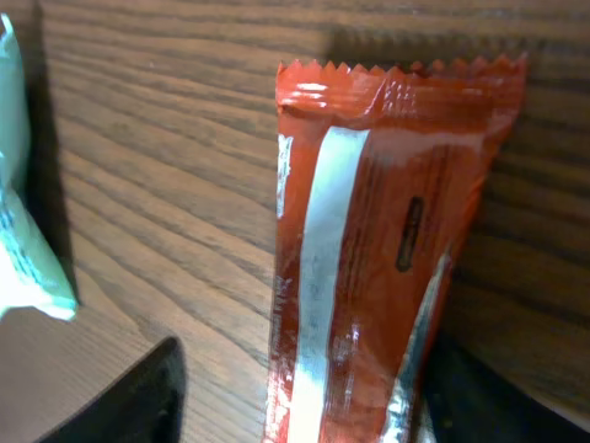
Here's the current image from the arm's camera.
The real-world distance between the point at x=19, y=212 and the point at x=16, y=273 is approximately 2.5 centimetres.
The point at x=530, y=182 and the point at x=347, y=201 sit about 4.0 centimetres from each other.
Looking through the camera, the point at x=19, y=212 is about 15.7 centimetres away.
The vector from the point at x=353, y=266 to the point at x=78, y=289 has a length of 14.4 centimetres.
